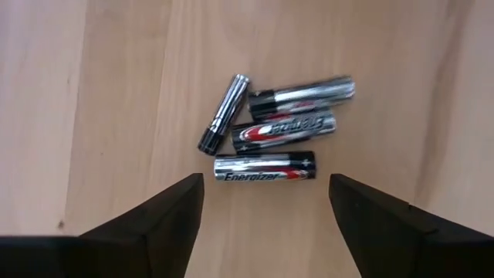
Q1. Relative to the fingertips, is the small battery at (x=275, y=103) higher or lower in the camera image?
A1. higher

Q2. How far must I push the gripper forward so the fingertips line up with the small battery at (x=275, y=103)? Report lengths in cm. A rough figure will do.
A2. 2 cm

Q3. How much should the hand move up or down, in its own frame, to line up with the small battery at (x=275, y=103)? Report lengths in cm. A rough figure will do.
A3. up by 3 cm

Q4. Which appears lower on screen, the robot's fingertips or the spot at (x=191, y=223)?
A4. the spot at (x=191, y=223)

